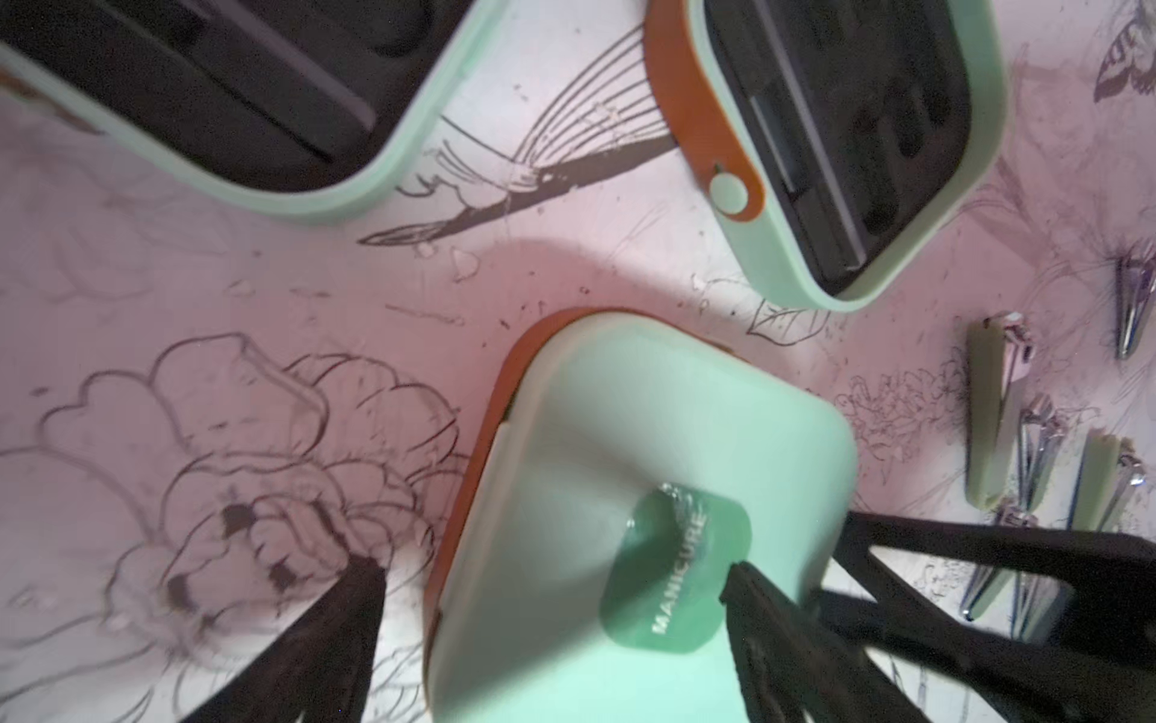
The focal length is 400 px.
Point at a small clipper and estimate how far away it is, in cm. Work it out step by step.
Location: (1001, 350)
Edges: (999, 503), (1001, 314)
Size in pixels = sqrt((1001 - 999)^2 + (503 - 314)^2) = 189 px
Physical size ≈ 8.4 cm
Depth = focal length * physical size / size in pixels = 400 * 8.4 / 189 = 17.8 cm
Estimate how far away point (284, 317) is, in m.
0.088
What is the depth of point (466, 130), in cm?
9.5
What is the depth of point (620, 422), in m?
0.090
